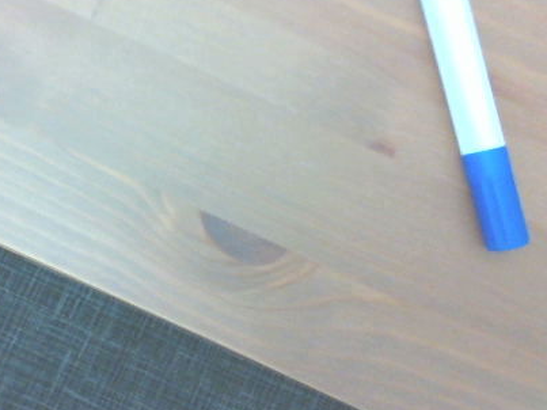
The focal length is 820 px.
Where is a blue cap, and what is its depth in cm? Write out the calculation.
Pixel: (489, 167)
Opposite edges: (484, 151), (509, 248)
Size in pixels = sqrt((509 - 484)^2 + (248 - 151)^2) = 100 px
Actual size ≈ 3.4 cm
Depth = focal length * actual size / size in pixels = 820 * 3.4 / 100 = 27.9 cm
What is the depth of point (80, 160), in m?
0.289
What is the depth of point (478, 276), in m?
0.296
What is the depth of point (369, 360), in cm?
29.1
